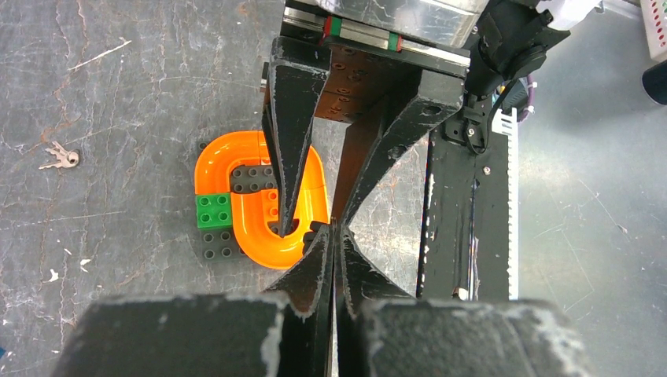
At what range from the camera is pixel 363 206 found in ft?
1.285

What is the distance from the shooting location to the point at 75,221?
315 millimetres

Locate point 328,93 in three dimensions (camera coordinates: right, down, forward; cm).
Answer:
(-0.5, -4.9, 17.1)

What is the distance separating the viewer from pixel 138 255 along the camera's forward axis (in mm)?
321

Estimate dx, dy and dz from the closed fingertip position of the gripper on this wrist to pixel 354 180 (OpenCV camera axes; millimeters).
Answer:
(10, -24, 34)

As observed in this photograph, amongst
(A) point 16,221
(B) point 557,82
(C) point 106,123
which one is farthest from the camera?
(B) point 557,82

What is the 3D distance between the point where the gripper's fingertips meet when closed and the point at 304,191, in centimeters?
20.4

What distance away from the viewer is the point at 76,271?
1.000 ft

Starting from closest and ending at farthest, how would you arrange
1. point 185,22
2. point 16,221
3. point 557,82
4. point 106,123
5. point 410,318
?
point 410,318 → point 16,221 → point 106,123 → point 185,22 → point 557,82

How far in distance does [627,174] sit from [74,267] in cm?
71.3

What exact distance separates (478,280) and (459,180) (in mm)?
124

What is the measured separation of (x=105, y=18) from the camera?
37.4 cm

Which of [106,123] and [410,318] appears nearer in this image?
[410,318]

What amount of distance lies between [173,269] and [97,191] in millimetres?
106

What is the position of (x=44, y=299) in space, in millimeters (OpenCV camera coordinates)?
(-256, 96, 294)

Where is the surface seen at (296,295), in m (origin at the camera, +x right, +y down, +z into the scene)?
(-0.009, 0.024, 0.076)

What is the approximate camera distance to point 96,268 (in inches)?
12.18

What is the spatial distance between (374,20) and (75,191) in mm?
338

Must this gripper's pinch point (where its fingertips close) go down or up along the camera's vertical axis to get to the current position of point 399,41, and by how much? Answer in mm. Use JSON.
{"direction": "up", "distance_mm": 75}

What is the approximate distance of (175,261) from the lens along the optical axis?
0.327 meters

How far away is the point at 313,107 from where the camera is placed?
14.3 centimetres

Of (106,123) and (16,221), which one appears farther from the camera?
(106,123)

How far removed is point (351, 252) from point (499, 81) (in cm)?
39.6

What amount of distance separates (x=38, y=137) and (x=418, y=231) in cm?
40.3

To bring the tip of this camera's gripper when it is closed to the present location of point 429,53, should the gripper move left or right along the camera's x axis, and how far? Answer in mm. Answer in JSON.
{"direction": "right", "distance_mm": 38}

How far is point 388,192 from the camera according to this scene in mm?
405
